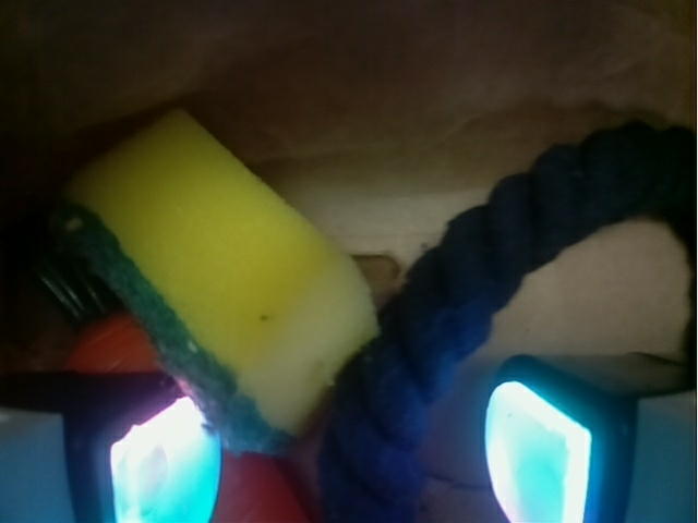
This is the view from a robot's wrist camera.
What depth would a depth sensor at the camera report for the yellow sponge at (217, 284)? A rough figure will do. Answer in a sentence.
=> It's roughly 0.05 metres from the lens.
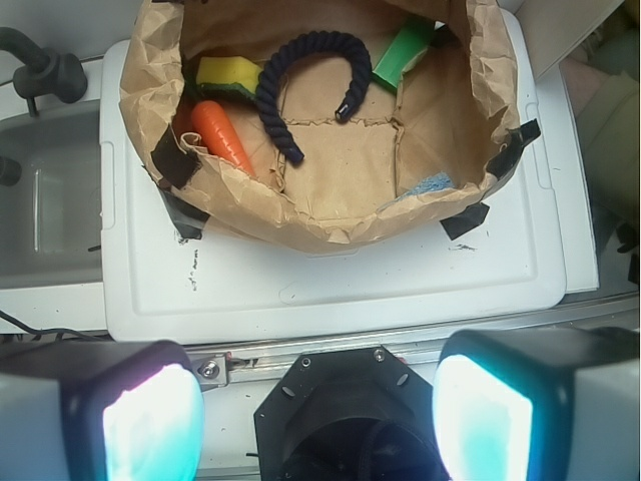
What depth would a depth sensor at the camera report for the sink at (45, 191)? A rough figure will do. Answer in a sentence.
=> It's roughly 0.31 metres from the lens.
